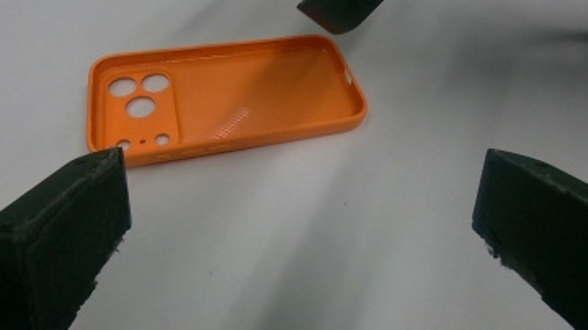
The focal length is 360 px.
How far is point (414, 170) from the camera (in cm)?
19.7
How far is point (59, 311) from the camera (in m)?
0.065
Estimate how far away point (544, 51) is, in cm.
26.5
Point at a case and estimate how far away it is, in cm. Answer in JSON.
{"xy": [226, 97], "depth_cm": 21.6}
